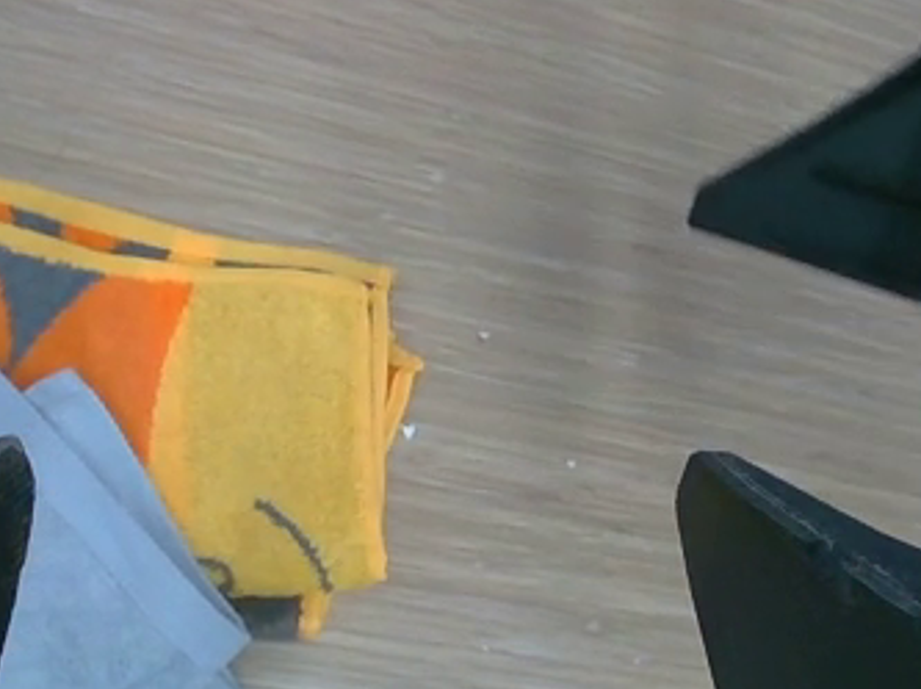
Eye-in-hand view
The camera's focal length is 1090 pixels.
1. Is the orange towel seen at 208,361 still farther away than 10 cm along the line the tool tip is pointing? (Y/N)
Y
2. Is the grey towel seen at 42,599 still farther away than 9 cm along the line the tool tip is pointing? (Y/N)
N
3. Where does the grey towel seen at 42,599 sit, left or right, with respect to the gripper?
Left
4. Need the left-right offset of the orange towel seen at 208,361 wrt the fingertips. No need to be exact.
6 cm to the left
